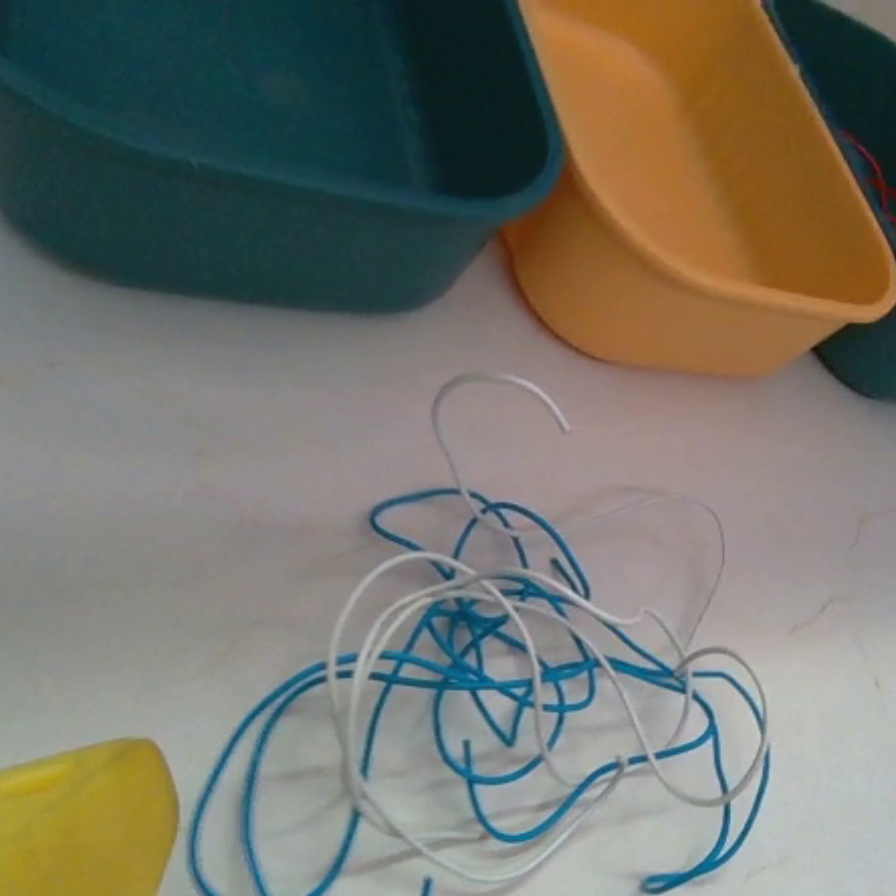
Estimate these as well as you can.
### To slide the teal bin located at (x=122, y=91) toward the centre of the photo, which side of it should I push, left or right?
left

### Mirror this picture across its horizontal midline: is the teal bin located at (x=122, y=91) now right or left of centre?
left

